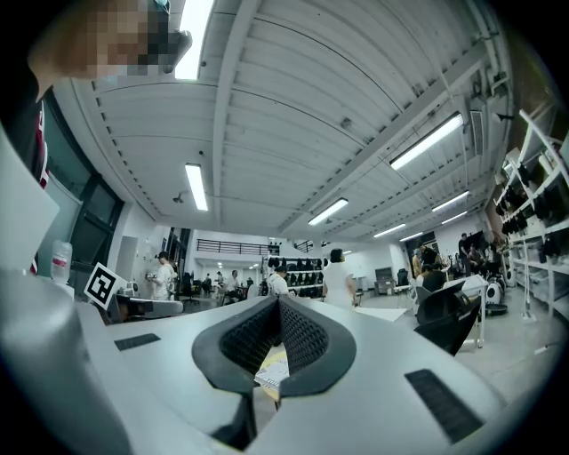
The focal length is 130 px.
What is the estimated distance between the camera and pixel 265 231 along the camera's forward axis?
439.8 cm

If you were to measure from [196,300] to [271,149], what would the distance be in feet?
17.825

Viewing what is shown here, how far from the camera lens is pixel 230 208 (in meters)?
3.240

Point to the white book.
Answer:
(271, 371)

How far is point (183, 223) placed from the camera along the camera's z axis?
11.449 feet

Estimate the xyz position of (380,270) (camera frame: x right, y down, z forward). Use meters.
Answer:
(4.233, 1.810, 4.965)

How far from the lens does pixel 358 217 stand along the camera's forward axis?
392.8cm

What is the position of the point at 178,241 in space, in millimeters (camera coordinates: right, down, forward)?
(-4622, 545, 5093)

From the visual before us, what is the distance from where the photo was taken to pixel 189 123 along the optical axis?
1219 millimetres

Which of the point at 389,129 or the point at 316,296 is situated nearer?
the point at 389,129

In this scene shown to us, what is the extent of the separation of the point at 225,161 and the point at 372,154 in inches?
86.52

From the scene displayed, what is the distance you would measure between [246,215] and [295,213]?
133.6 cm

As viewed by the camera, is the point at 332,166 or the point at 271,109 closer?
the point at 271,109

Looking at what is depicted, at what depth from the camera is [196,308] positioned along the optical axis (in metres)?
3.390

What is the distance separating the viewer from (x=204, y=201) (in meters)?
2.193

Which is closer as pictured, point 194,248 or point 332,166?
point 332,166

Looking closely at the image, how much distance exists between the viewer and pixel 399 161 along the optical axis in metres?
1.400

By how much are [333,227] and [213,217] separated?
4.031 m
